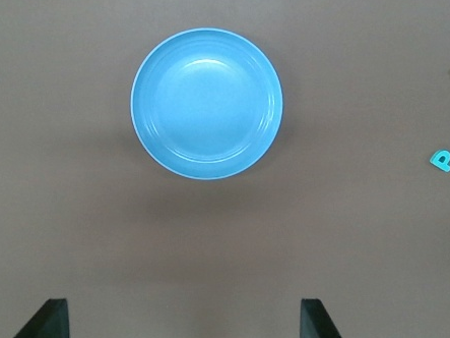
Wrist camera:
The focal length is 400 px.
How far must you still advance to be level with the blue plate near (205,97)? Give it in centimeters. About 37.3 centimeters
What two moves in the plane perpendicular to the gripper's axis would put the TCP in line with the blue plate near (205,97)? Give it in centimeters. Right: 0.3 centimeters, up: 11.1 centimeters
